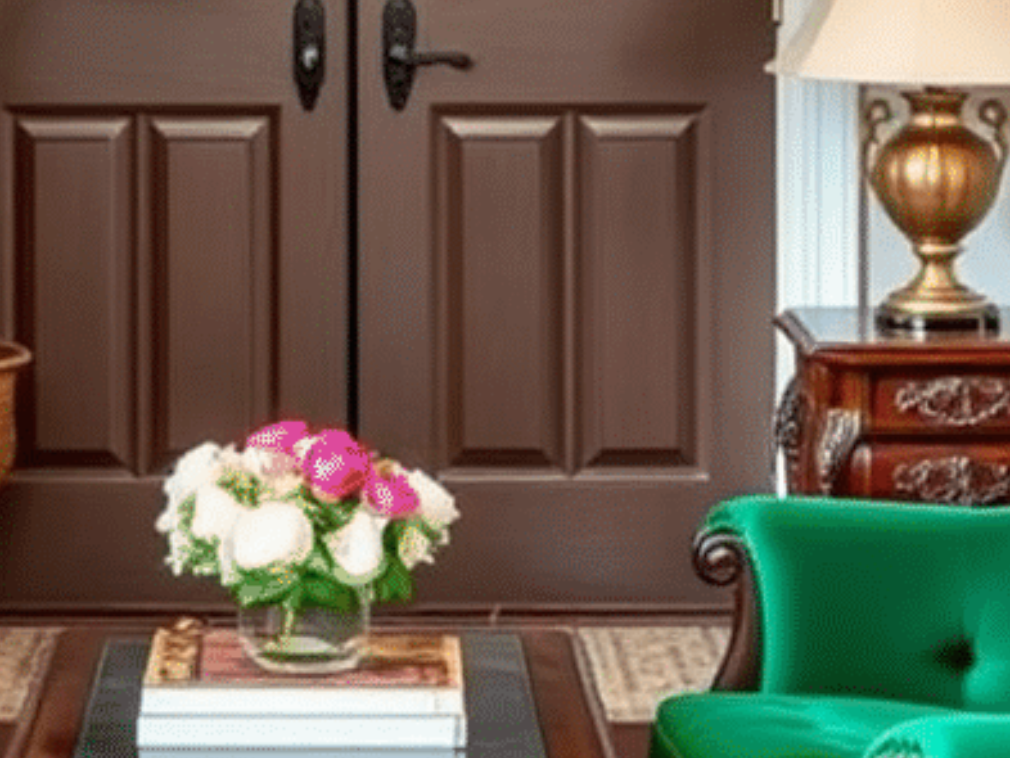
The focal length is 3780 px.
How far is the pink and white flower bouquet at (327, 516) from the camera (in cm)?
402.3
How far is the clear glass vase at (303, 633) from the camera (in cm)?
406.2
